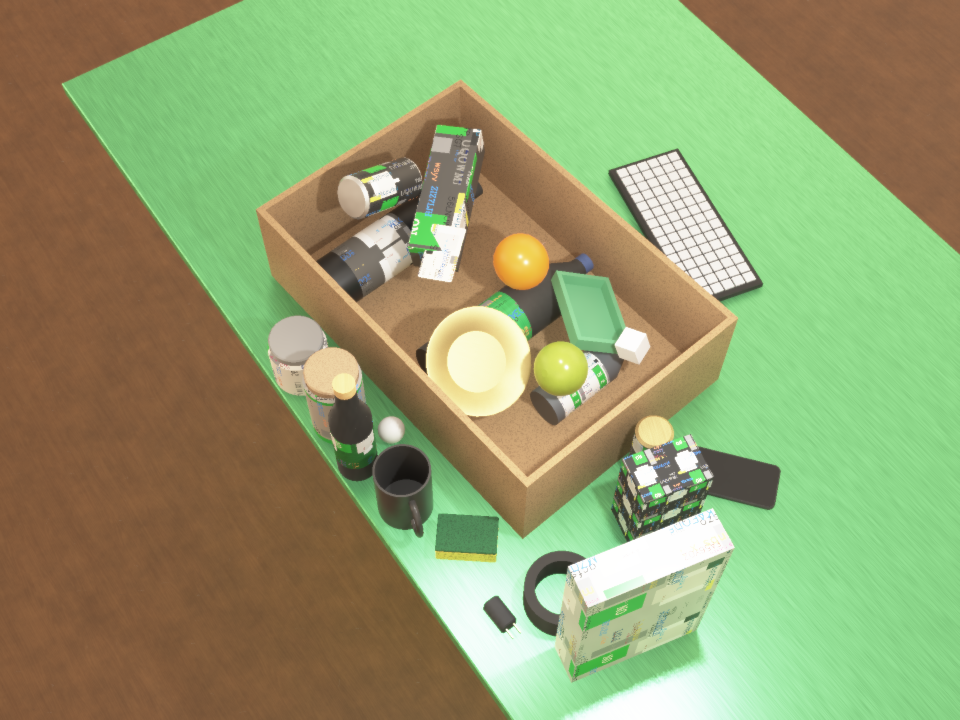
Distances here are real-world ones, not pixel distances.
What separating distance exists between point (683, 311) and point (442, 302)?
0.38 meters

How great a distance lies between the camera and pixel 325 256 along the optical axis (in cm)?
190.3

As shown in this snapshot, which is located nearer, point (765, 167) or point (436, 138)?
point (436, 138)

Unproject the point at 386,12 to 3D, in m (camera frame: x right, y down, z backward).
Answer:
(-0.173, -0.642, -2.291)

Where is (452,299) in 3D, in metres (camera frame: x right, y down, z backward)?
(-0.043, -0.095, -1.957)

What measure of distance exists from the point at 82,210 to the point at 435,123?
5.007 ft

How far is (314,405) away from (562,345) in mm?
358

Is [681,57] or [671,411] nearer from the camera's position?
[671,411]

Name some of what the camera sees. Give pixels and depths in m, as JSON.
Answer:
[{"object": "block", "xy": [632, 345], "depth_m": 1.760}, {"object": "ball", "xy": [391, 429], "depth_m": 1.797}]

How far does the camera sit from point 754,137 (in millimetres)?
2137

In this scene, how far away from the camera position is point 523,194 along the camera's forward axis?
201.3 centimetres

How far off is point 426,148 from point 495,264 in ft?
0.99

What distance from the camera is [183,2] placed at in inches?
140.88

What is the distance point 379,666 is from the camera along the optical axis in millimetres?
2570

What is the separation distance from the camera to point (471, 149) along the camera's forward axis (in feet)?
6.25

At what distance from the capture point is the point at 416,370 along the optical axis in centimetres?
169.5

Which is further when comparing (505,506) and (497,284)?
(497,284)

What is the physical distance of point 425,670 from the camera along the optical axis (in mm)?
2566
